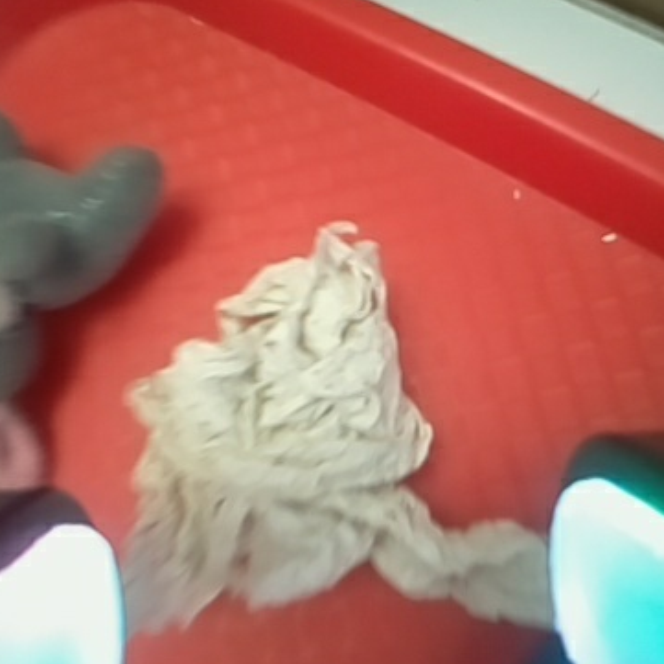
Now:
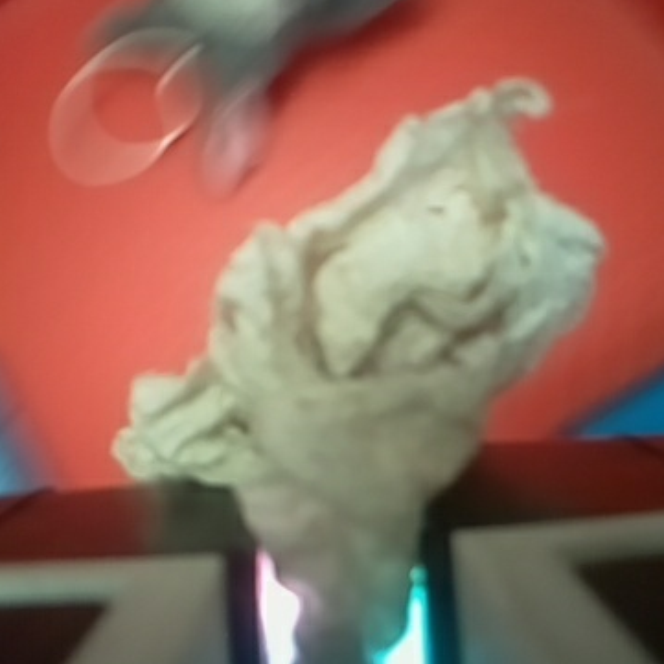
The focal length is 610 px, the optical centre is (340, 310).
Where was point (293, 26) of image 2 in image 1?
[30, 300]
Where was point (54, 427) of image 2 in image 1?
out of view
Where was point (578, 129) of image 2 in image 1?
[407, 285]
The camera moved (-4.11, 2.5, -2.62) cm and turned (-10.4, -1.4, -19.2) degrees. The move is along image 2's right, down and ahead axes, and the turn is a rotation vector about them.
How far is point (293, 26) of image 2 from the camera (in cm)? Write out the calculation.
Same point in image 1: (30, 300)
Lens distortion: small
Corrected for the turn = (30, 300) rotated by (10.4, 1.4, 19.2) degrees = (77, 88)
Disparity in x = 77 - 293 = -216 px
Pixels from centre = 77 - 340 = -263 px
Depth = (focal length * move right - pixels from centre * move ahead) / disparity = (610 * (-4.11) - (-263) * (-2.62)) / (-216) = (-2507.1 - 689.06) / (-216) = -3196.16 / (-216) = 14.8 cm
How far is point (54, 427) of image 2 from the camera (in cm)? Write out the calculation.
Same point in image 1: out of view, so can't triangulate
Depth by eye ≈ 16.2 cm
